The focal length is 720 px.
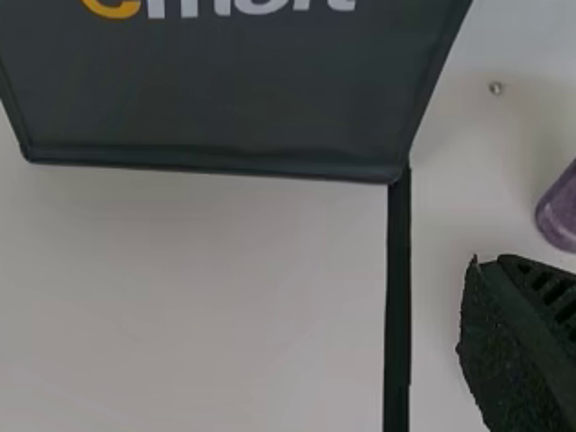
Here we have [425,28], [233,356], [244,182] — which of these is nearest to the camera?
[425,28]

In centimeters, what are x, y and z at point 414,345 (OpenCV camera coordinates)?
(8.9, 9.1, 50.8)

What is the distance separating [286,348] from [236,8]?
9.06 inches

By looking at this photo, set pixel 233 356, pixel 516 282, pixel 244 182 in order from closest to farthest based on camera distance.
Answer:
pixel 516 282, pixel 233 356, pixel 244 182

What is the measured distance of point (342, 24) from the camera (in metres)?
0.415

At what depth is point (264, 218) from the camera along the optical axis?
0.542 m

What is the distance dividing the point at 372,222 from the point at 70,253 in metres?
0.225

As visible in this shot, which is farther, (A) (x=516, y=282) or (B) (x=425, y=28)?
(B) (x=425, y=28)

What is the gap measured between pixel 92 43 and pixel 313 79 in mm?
138

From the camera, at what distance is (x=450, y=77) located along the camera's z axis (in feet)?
2.071

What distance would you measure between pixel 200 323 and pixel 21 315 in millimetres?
123

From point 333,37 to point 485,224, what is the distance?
0.218m

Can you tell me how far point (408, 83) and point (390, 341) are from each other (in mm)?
178

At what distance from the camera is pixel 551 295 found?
10.2 centimetres

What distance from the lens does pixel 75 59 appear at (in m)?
0.432

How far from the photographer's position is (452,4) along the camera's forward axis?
1.346 ft

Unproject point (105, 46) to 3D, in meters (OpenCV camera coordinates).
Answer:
(-0.107, -0.099, 0.420)

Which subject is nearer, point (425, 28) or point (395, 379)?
point (425, 28)

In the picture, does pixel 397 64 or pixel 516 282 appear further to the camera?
pixel 397 64

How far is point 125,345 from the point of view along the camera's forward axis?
48.4 centimetres

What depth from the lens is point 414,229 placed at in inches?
21.77

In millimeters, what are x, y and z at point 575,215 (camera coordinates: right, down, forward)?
(208, 0, 525)

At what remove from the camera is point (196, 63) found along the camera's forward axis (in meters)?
0.436
